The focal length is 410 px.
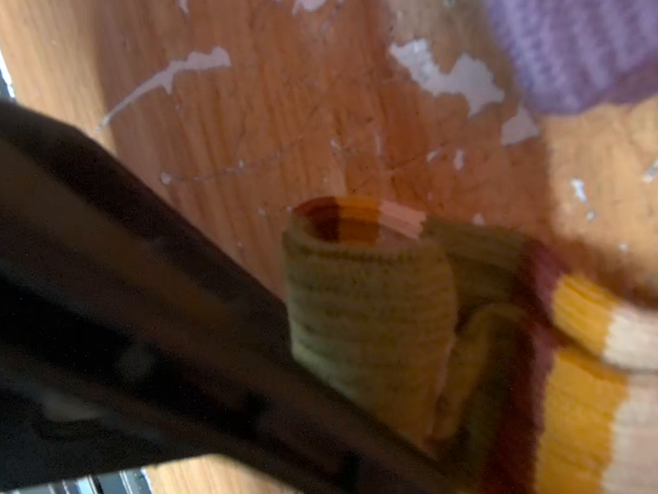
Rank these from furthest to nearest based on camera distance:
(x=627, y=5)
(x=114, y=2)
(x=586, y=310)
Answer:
(x=114, y=2) > (x=586, y=310) > (x=627, y=5)

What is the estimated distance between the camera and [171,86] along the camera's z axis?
0.10 m

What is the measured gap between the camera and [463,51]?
6.9cm

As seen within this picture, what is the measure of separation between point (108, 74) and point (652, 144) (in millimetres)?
126

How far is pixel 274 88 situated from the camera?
0.296 ft

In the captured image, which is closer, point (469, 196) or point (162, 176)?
point (469, 196)

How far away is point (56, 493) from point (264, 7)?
0.736ft

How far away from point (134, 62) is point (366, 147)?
68 millimetres

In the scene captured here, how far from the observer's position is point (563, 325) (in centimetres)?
6.8

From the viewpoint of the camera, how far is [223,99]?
0.10 meters

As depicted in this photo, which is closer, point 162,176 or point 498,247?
point 498,247

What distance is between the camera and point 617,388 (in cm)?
6.4

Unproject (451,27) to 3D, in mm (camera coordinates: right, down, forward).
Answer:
(21, -36, 69)

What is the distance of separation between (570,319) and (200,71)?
0.305 feet

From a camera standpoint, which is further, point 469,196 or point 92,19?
point 92,19

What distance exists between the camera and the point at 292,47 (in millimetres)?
85

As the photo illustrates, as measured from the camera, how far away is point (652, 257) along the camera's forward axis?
0.06m

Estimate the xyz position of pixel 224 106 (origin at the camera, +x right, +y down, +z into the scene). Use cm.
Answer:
(-2.4, -3.1, 9.9)

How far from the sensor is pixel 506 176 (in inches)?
2.81

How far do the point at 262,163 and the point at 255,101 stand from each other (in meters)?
0.01

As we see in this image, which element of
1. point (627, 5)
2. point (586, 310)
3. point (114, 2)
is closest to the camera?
point (627, 5)

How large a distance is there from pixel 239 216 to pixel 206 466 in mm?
84

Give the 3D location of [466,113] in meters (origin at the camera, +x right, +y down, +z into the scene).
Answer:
(0.025, -0.023, 0.072)
